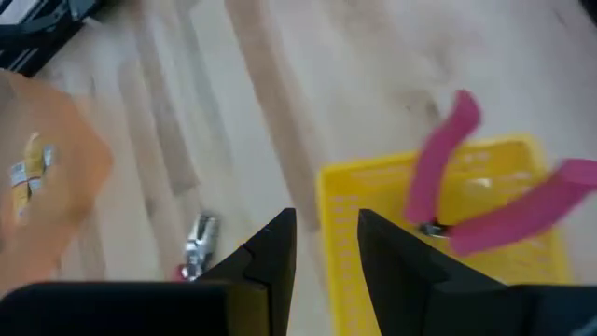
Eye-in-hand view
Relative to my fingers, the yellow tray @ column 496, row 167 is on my right.
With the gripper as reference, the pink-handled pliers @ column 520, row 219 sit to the right.
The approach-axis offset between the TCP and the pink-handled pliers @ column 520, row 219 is 23 mm.
